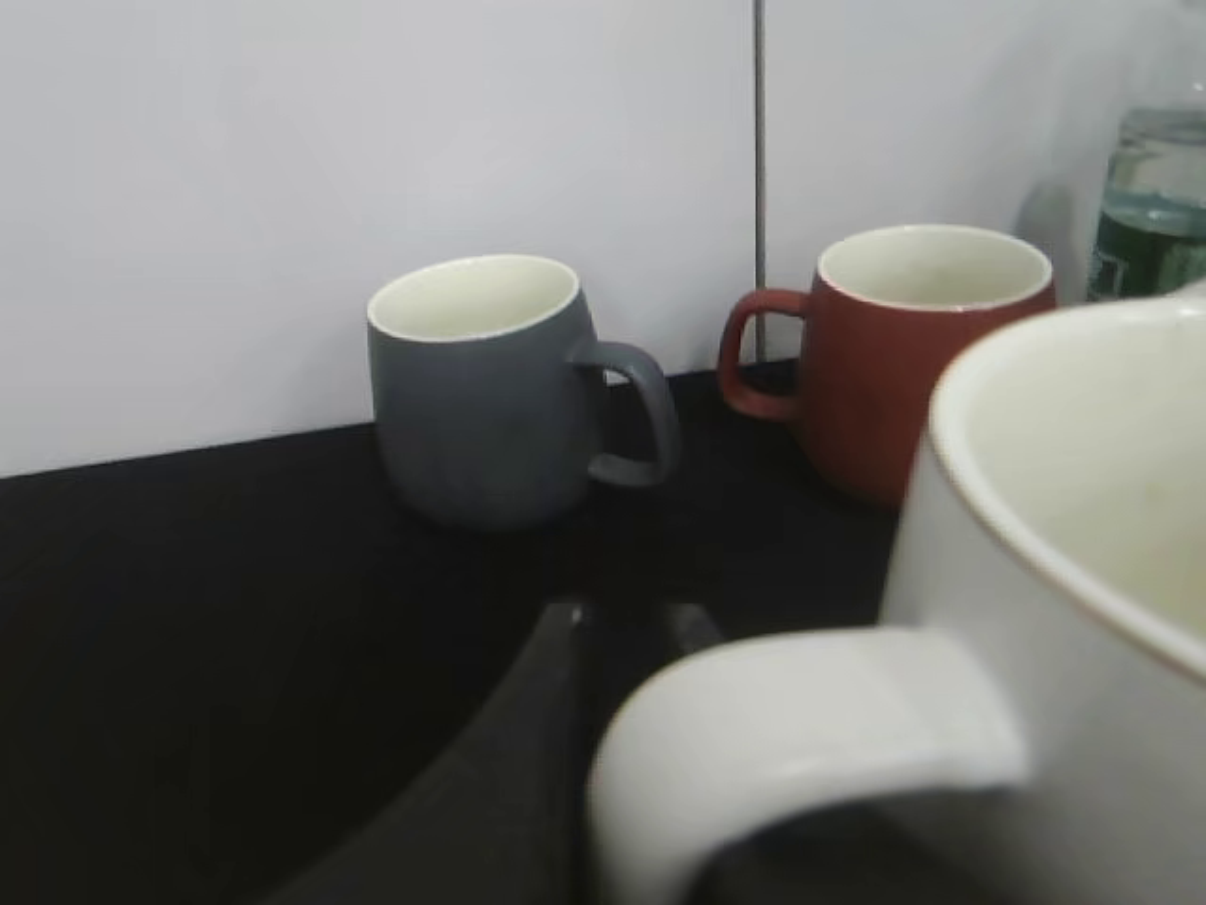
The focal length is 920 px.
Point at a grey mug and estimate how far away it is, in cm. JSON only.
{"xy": [487, 357], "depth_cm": 30.7}
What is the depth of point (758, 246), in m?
0.42
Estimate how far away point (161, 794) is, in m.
0.25
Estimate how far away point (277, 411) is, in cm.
41.8
